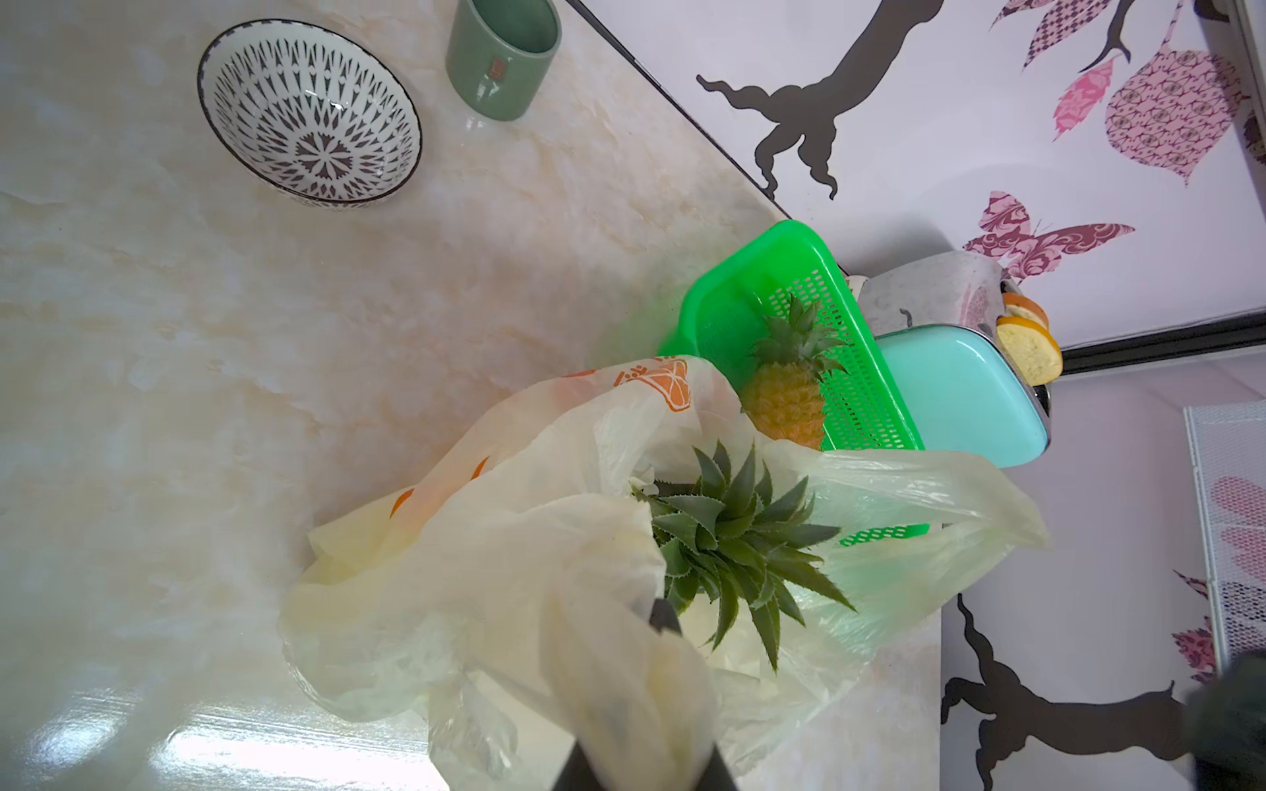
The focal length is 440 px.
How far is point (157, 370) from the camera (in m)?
0.259
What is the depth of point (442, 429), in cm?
33.9
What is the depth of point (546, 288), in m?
0.411
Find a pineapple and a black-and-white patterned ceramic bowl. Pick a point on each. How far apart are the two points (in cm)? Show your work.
Pineapple: at (784, 405), depth ~ 44.6 cm
Black-and-white patterned ceramic bowl: at (310, 111), depth ~ 30.9 cm
Offset across the image ~ 42.7 cm
Depth offset = 44.6 - 30.9 = 13.7 cm
Distance = sqrt(offset across the image**2 + depth offset**2) = sqrt(42.7**2 + 13.7**2) = 44.8 cm
